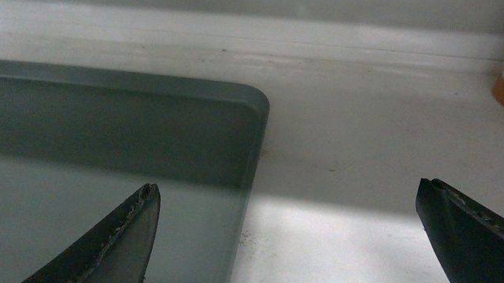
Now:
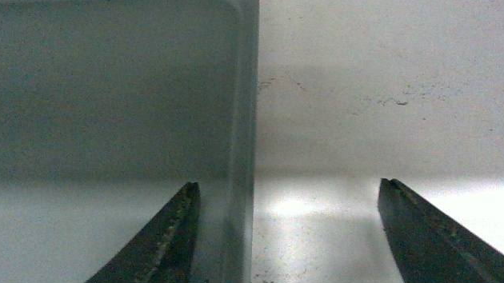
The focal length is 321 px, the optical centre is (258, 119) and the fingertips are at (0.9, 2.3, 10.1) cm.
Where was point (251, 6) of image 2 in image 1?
[265, 113]
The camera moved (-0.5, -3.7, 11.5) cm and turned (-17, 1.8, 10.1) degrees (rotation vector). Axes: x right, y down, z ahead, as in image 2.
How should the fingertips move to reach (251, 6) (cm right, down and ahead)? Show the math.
In image 1: (265, 113)
Lens distortion: small
Corrected for the turn = (265, 113) rotated by (17, -1.8, -10.1) degrees = (245, 14)
Disparity in y = 14 - 6 = 8 px, too small to triangulate
Depth by eye: about 14.5 cm
Right of the camera = (x - centre x) * depth / focal length = (251 - 258) * 14.5 / 321 = -0.3 cm
Down from the camera = (y - centre y) * depth / focal length = (6 - 119) * 14.5 / 321 = -5.1 cm
Offset = (right, down, depth) - fingertips = (-0.3, -5.1, 14.5) - (0.9, 2.3, 10.1) = (-1.2, -7.4, 4.4) cm
Between the fingers? no
